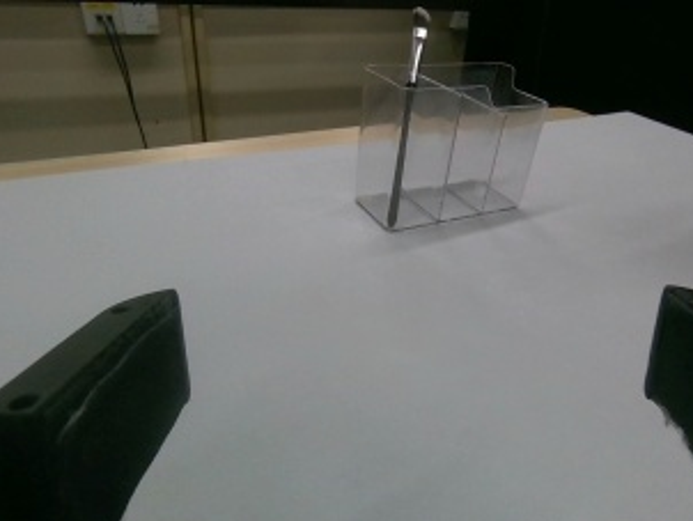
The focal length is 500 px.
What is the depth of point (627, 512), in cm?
19.3
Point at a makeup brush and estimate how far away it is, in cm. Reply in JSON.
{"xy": [395, 198], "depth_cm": 34.3}
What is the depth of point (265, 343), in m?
0.25
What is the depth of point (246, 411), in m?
0.22
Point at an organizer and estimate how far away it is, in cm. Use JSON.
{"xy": [473, 120], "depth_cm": 33.3}
